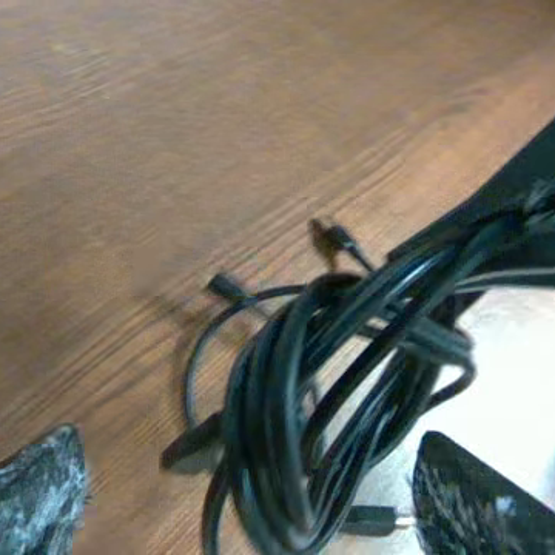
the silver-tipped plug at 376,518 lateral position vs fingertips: right 6.5 centimetres
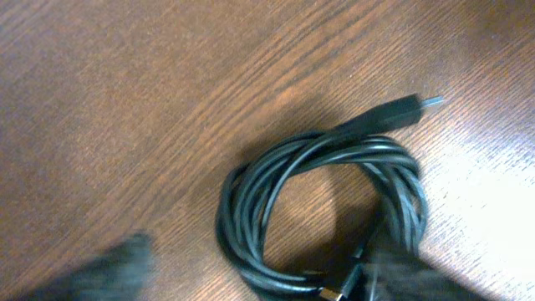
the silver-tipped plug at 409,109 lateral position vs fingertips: right 7.5 centimetres
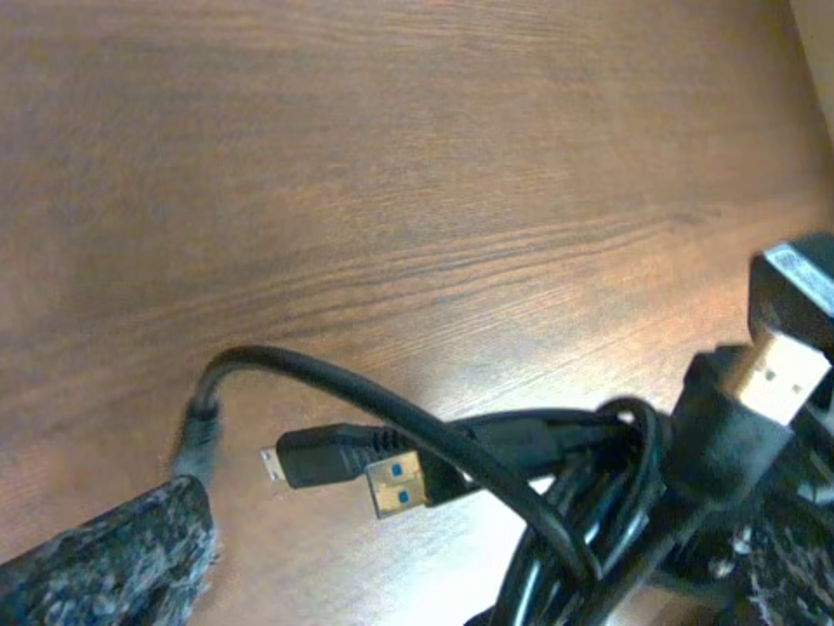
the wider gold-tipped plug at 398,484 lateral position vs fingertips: left 3.1 centimetres
